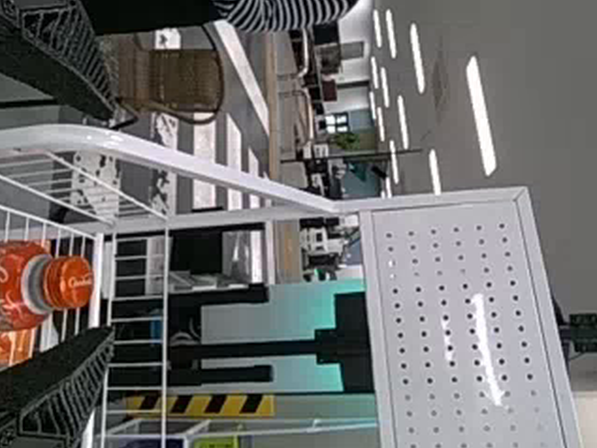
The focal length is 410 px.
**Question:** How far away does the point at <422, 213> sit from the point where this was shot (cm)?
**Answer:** 47.8 centimetres

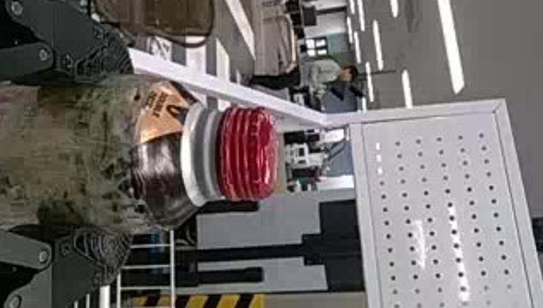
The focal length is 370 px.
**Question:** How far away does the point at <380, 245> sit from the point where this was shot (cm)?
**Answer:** 44.4 centimetres

